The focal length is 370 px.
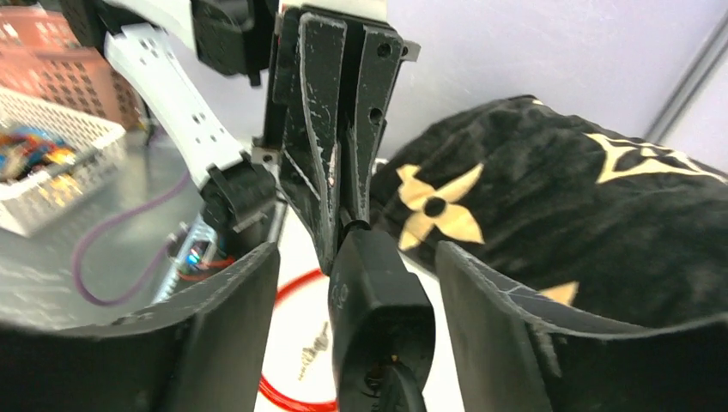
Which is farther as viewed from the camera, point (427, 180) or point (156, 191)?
point (156, 191)

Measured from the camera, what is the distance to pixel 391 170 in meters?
0.573

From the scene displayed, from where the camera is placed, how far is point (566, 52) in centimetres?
66.5

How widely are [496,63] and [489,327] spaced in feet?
2.279

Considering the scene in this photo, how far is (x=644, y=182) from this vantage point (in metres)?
0.415

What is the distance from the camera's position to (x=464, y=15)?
630mm

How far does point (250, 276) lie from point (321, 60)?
0.113m

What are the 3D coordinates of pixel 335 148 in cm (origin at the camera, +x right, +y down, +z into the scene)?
(-1.3, -3.0, 18.6)

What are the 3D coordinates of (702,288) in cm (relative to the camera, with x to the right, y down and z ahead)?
(32.1, 7.7, 34.7)

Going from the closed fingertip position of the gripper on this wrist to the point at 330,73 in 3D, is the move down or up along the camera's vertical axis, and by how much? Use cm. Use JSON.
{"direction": "up", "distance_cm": 8.1}

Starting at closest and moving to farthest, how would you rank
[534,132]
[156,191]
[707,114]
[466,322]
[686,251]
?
[466,322], [686,251], [534,132], [156,191], [707,114]

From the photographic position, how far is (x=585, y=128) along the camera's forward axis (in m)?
0.507

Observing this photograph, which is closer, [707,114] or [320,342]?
[320,342]

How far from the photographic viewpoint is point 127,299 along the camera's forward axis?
46.5 centimetres

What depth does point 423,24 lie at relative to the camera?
2.103 feet

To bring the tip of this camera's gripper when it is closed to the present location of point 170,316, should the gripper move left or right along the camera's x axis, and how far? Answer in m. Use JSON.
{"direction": "left", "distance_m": 0.038}

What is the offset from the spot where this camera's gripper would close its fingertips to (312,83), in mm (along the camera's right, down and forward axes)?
(-22, -76, 28)

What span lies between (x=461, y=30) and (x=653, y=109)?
428 mm

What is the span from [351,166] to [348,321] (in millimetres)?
90

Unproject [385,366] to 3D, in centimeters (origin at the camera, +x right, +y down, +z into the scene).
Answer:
(0.7, 4.8, 11.2)

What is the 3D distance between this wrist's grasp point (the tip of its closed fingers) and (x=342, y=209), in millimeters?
35

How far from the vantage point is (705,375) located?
38 mm

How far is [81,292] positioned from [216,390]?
0.505 metres

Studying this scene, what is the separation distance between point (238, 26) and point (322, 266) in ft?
0.648

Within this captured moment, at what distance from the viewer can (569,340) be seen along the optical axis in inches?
2.19

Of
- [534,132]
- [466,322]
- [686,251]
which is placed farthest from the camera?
[534,132]
